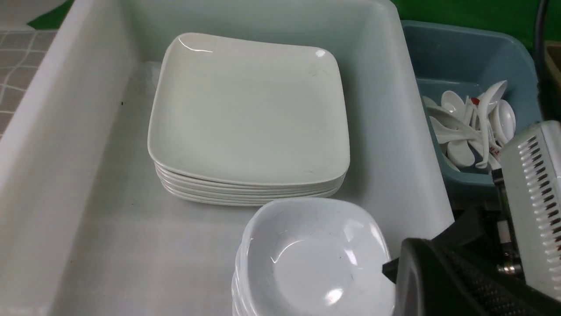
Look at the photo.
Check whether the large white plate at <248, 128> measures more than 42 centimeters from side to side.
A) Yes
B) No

B

